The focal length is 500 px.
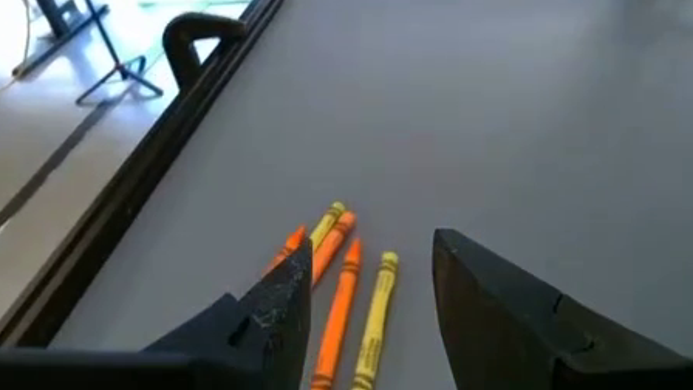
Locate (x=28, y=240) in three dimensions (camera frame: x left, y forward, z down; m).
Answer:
(0.993, 1.502, 0.143)

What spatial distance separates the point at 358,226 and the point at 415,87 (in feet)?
0.460

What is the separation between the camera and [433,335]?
0.765 feet

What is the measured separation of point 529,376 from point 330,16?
454mm

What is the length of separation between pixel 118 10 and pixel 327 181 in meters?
2.963

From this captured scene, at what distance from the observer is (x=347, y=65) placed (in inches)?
16.01

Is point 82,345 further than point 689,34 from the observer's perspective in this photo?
No

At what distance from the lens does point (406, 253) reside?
0.877 feet

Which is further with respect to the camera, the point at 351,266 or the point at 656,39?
the point at 656,39

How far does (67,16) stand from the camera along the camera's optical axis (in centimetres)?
260.8

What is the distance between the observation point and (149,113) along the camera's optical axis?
196.3 cm

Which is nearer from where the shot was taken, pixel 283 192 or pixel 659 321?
pixel 659 321

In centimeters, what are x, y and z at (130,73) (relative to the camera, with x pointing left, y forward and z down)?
(98.2, 218.6, -55.1)

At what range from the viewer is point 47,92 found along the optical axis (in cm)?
218.0

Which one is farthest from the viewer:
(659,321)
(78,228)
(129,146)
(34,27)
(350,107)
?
(34,27)

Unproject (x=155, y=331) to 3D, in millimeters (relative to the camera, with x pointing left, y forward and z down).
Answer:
(96, 248, 68)

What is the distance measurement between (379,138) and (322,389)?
174 millimetres

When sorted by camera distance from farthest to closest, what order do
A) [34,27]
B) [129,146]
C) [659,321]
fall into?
[34,27], [129,146], [659,321]

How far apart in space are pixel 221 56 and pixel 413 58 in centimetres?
16.3

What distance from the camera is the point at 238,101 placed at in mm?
387

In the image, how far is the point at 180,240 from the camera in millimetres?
289

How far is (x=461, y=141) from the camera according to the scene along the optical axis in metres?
0.325

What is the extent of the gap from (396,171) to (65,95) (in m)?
2.279
